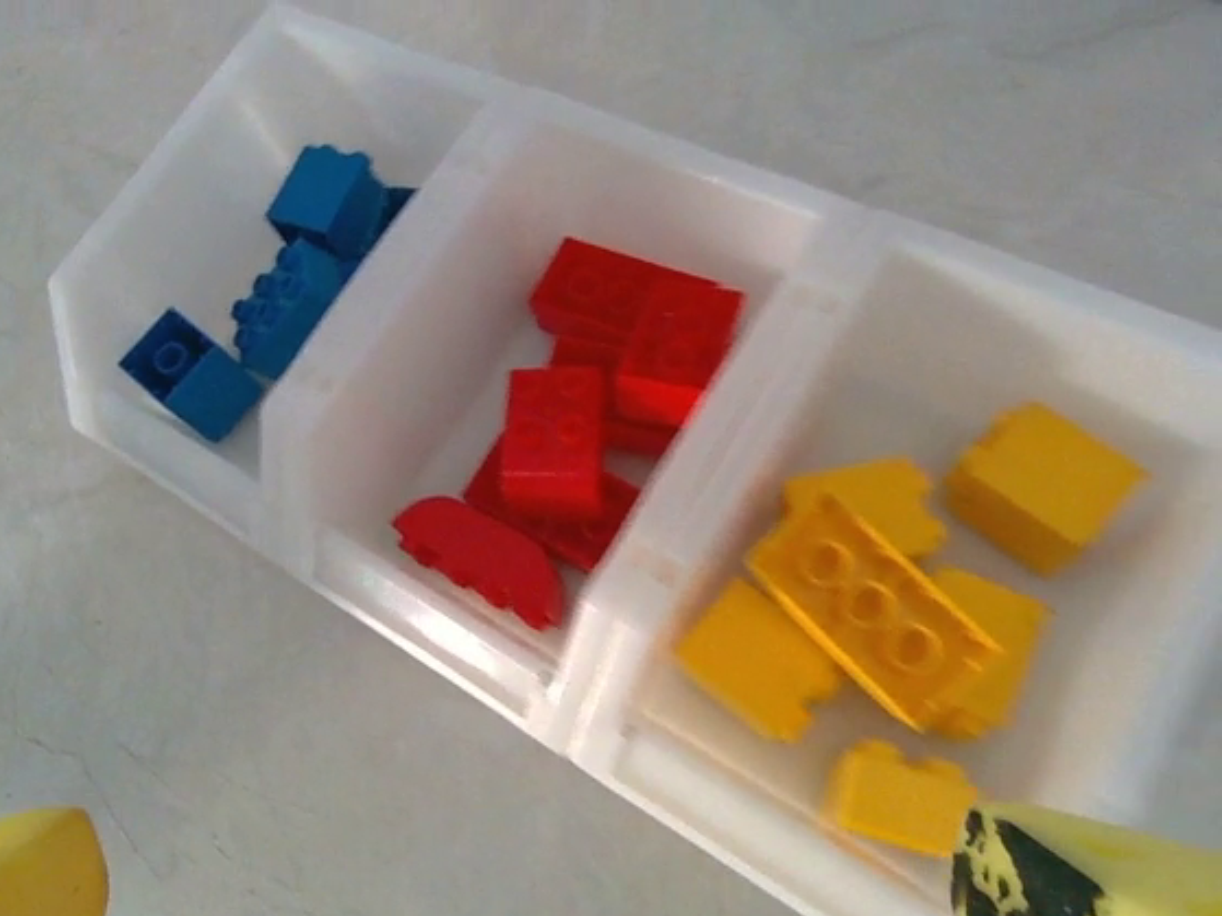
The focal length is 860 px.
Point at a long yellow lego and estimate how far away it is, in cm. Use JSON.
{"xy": [864, 602], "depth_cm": 23.9}
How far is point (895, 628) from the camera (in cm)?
23.6
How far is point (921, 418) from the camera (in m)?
0.298
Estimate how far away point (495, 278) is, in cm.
31.2
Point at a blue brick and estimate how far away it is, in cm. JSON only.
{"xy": [291, 296], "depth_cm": 33.0}
